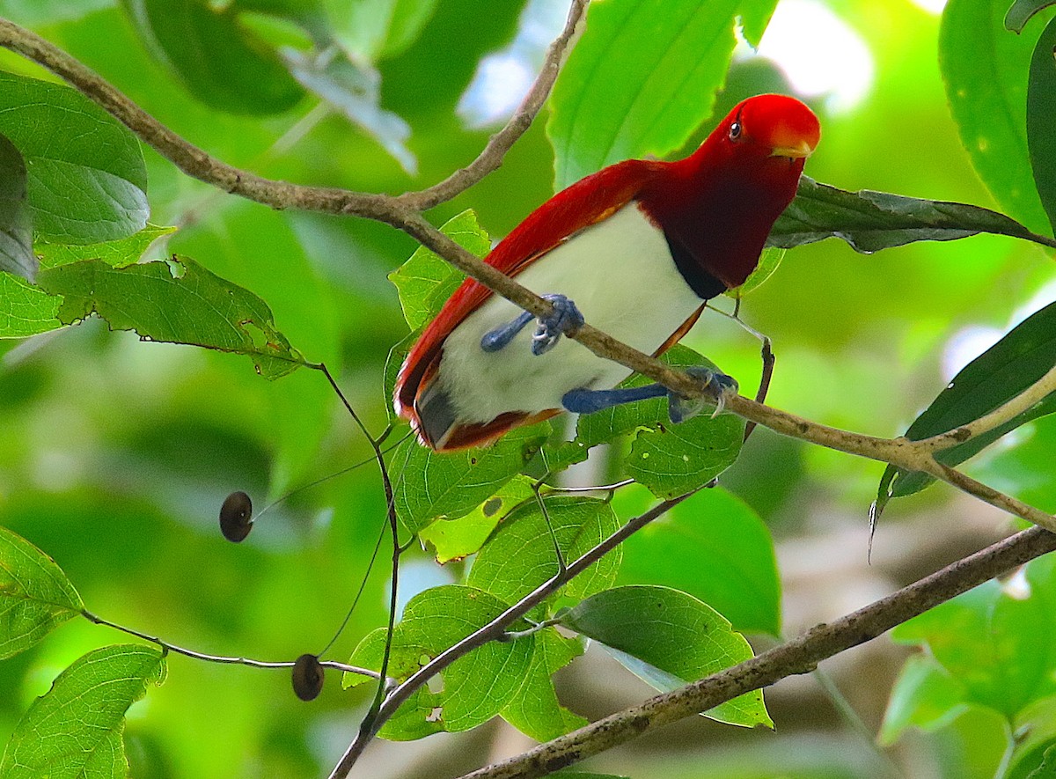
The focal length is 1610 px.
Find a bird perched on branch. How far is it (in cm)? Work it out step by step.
Location: (607, 279)
Opposite edges: (414, 428), (817, 117)
Apparent size = √((817 - 414)² + (428 - 117)²) = 509 px
True size ≈ 15.2 cm
Distance = focal length × true size / apparent size = 1610 × 15.2 / 509 = 48.1 cm
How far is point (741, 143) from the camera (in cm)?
47.3
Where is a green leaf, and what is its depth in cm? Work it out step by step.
Location: (173, 307)
Opposite edges: (42, 271), (302, 358)
Apparent size = √((302 - 42)² + (358 - 271)²) = 274 px
True size ≈ 7.3 cm
Distance = focal length × true size / apparent size = 1610 × 7.3 / 274 = 42.9 cm
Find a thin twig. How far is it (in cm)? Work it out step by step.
Location: (222, 657)
Opposite edges: (80, 613), (378, 677)
Apparent size = √((378 - 80)² + (677 - 613)²) = 305 px
True size ≈ 8.5 cm
Distance = focal length × true size / apparent size = 1610 × 8.5 / 305 = 44.9 cm
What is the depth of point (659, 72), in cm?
52.7
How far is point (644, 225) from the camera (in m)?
0.482
